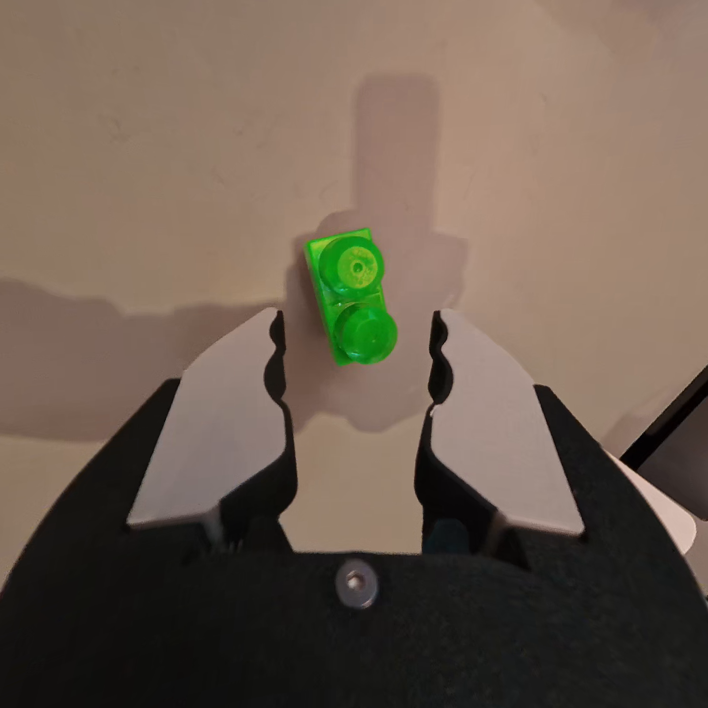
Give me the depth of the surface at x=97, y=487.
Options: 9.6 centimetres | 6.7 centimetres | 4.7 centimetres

6.7 centimetres

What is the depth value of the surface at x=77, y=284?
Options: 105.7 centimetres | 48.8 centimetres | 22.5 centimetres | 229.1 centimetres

22.5 centimetres

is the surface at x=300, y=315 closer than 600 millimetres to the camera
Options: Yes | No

Yes

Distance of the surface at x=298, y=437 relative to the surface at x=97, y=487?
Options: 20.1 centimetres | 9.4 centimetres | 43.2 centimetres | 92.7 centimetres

20.1 centimetres

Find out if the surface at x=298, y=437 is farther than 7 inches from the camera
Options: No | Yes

Yes

